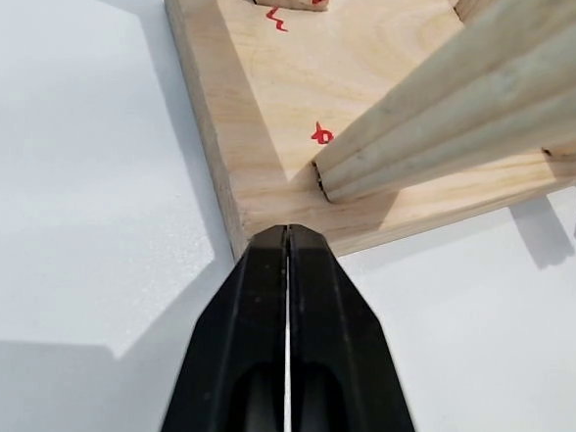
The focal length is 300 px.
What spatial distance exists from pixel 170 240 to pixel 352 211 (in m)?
0.075

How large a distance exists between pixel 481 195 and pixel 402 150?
0.086m

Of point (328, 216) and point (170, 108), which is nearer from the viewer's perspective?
point (328, 216)

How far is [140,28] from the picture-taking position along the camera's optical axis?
16.1 cm

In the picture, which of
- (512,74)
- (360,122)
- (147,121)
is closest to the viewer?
(512,74)

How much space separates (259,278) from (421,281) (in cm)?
11.6

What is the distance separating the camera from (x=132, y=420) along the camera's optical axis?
0.097 metres

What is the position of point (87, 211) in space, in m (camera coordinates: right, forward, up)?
(-0.078, 0.116, 0.002)

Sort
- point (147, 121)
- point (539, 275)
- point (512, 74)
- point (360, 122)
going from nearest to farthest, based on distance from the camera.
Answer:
point (512, 74) < point (360, 122) < point (147, 121) < point (539, 275)

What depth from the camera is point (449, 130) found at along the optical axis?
0.072 metres

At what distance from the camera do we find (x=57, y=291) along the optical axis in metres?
0.104

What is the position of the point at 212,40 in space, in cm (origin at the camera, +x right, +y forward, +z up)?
(-3.3, 13.3, 7.7)

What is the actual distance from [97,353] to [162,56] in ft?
0.467

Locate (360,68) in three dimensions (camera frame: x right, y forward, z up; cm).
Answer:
(3.8, 15.8, 7.7)

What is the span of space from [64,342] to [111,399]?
0.025 metres

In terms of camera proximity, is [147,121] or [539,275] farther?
[539,275]

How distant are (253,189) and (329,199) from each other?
0.030m

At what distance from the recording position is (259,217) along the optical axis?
0.341 ft

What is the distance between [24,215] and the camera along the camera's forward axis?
0.358 ft

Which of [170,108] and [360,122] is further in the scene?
[170,108]

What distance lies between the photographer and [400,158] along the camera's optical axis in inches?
3.27

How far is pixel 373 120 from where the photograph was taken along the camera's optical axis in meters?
0.087

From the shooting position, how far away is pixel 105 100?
138mm
